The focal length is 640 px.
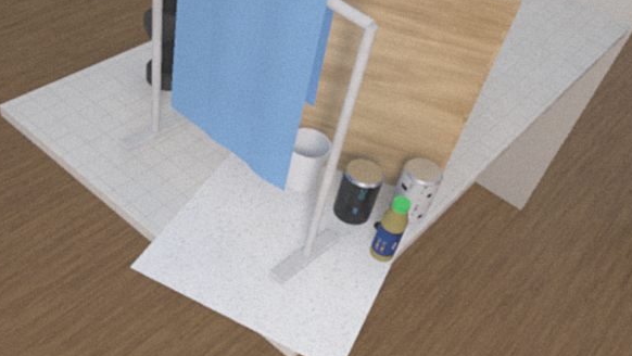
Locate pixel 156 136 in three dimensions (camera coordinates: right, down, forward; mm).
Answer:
(-321, -84, 1283)

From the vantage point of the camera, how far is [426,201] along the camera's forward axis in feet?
3.97

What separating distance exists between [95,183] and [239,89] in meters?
0.35

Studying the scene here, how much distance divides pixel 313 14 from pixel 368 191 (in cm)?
38.7

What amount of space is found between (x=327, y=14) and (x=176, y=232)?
1.566 ft

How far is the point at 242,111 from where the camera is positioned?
105.5cm

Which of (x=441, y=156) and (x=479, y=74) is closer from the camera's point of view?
(x=479, y=74)

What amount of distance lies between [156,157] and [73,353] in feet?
2.81

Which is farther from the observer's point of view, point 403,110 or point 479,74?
point 403,110

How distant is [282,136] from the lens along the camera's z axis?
3.317ft

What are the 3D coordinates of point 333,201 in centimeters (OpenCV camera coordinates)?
(3.5, 4.6, 125.6)

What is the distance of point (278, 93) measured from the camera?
97.4 centimetres

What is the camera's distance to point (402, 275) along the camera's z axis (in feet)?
7.36

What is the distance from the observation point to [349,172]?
1.16m

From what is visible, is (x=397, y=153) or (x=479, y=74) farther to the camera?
(x=397, y=153)

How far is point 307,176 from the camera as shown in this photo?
4.012 feet

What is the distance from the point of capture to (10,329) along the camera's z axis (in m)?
1.80
